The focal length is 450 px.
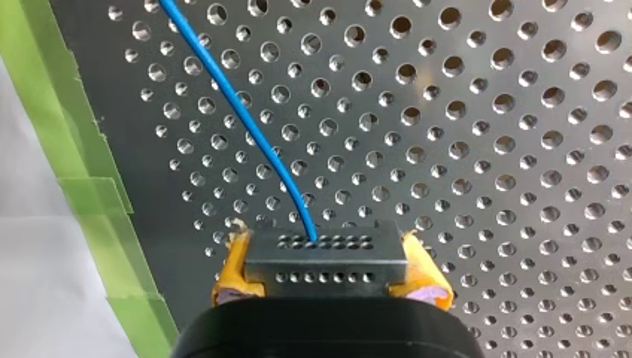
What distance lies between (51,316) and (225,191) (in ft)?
0.666

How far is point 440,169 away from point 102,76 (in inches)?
7.04

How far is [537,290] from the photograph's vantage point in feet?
0.810

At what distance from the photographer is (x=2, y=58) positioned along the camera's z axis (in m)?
0.237

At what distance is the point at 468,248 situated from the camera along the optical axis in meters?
0.246

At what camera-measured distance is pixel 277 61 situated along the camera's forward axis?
21.0 cm

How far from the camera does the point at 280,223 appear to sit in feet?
0.842

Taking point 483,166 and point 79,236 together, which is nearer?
point 483,166

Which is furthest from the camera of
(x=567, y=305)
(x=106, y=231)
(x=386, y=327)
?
(x=106, y=231)

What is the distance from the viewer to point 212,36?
8.27 inches

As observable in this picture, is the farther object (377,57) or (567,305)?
(567,305)

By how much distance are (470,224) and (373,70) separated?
9.6 centimetres

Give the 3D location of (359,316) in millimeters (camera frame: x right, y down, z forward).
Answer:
(8, 24, 86)

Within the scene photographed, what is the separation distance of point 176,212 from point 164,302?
0.079 meters

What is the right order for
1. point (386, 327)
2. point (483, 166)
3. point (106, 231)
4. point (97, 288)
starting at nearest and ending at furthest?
point (386, 327) < point (483, 166) < point (106, 231) < point (97, 288)

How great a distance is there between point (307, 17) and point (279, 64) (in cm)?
2.5

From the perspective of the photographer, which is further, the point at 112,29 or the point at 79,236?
the point at 79,236

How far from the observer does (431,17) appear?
18.9 cm

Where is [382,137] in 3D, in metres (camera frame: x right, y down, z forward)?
(0.032, -0.026, 0.220)

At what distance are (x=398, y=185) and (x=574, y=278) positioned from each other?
0.107 m

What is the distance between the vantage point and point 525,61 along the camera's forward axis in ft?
0.626

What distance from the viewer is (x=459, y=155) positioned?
219mm

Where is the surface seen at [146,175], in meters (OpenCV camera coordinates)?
(-0.098, -0.009, 0.257)
